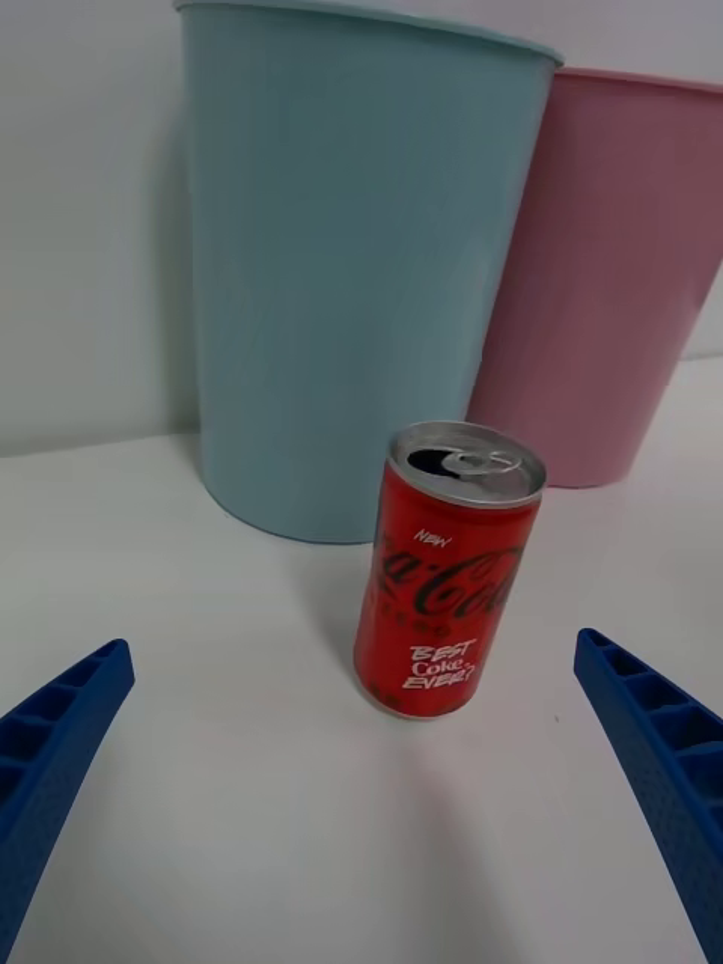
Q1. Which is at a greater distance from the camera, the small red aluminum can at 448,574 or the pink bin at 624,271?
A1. the pink bin

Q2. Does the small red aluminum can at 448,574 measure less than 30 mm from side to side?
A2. no

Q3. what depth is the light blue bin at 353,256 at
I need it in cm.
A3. 23.6 cm

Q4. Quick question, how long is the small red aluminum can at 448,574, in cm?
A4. 11.1 cm

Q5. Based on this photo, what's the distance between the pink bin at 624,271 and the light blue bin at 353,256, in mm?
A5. 166 mm

